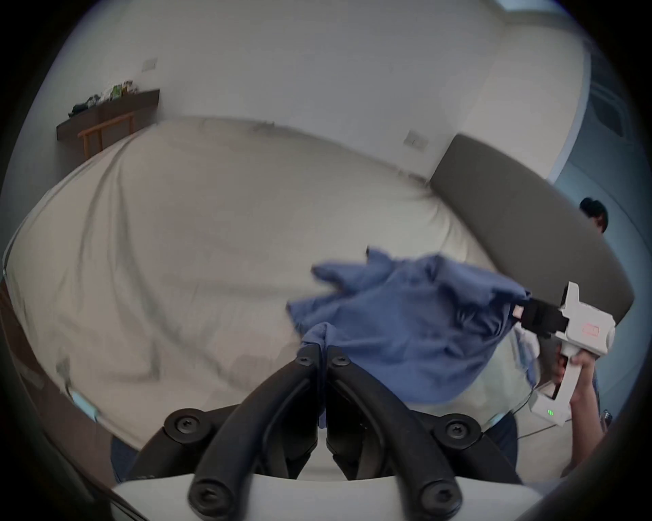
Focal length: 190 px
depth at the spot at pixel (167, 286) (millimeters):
218
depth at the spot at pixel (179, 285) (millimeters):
228
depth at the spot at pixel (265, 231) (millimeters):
359
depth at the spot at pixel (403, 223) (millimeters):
606
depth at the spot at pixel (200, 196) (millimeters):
366
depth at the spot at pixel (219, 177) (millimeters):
438
